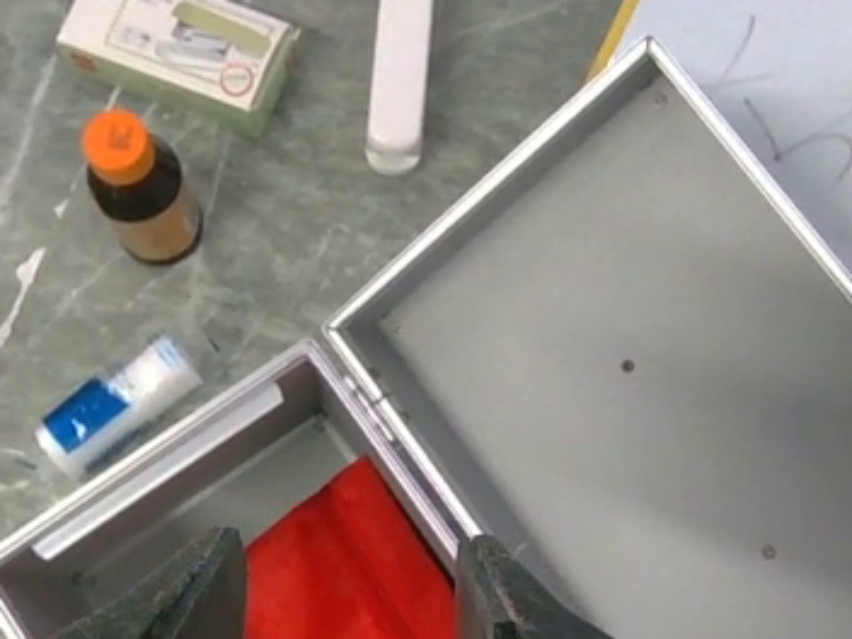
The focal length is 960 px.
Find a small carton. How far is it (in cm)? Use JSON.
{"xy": [180, 39], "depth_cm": 48.6}
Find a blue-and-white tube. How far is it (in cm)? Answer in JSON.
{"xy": [119, 400], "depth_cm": 45.8}
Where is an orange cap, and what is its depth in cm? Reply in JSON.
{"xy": [117, 141], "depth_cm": 41.1}
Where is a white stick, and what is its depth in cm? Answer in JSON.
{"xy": [403, 32], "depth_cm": 48.5}
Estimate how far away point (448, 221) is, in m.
0.34
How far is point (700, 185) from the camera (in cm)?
34.0
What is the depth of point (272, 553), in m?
0.43
